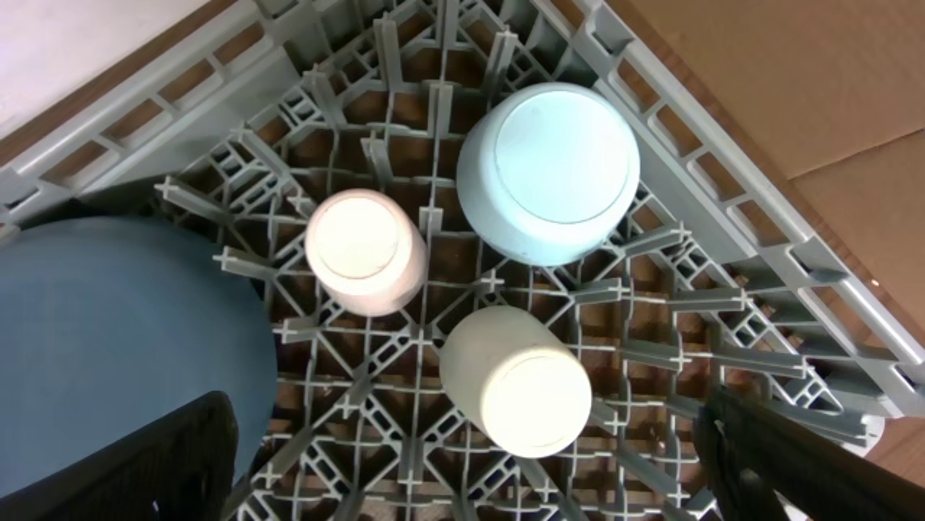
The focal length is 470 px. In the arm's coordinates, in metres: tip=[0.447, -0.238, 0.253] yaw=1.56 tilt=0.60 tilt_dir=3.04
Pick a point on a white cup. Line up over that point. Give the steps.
White cup: at (512, 375)
Where the gripper would land: (437, 366)
Gap right in the image ≈ 0.035 m
Gap up in the image ≈ 0.000 m
Image right, in the arm's axes = (cos(yaw), sin(yaw)) = (cos(1.56), sin(1.56)) = (0.011, 1.000)
Image up, in the arm's axes = (-sin(yaw), cos(yaw)) = (-1.000, 0.011)
Move = gap right × image right + gap up × image up = 0.035 × (0.011, 1.000) + 0.000 × (-1.000, 0.011) = (0.000, 0.035) m
Goal = tip + move = (0.447, -0.238) + (0.000, 0.035) = (0.447, -0.203) m
Length of the move = √(0.000² + 0.035²) = 0.035 m
Already lined up (within 0.02 m)? 0.035 ≥ 0.02, so no
